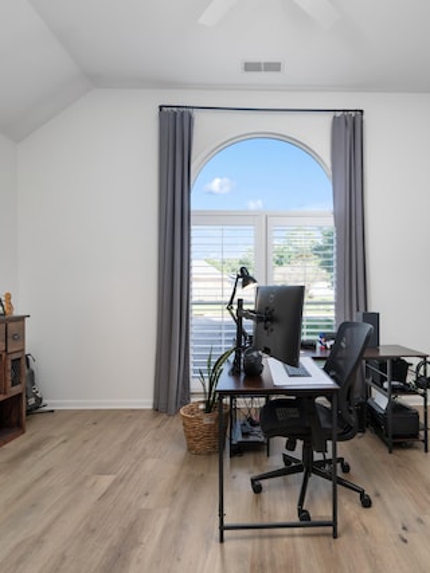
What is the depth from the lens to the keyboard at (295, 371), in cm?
220.5
